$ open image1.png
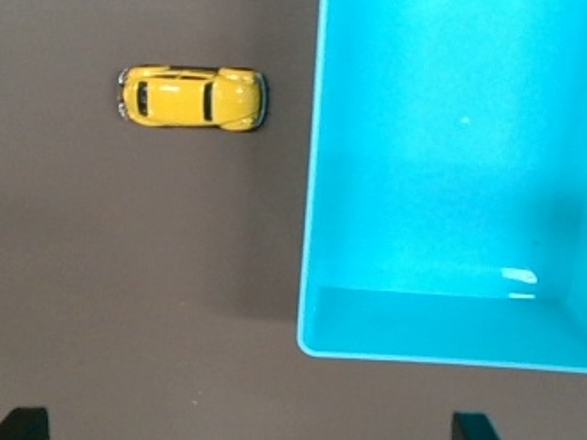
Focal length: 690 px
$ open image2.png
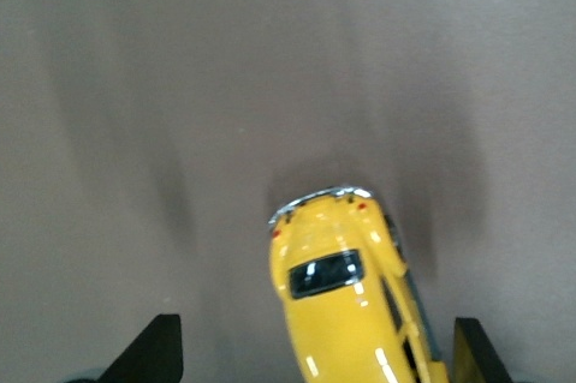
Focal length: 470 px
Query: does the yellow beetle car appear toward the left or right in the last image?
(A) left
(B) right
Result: B
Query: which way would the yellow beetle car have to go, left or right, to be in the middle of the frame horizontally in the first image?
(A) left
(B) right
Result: B
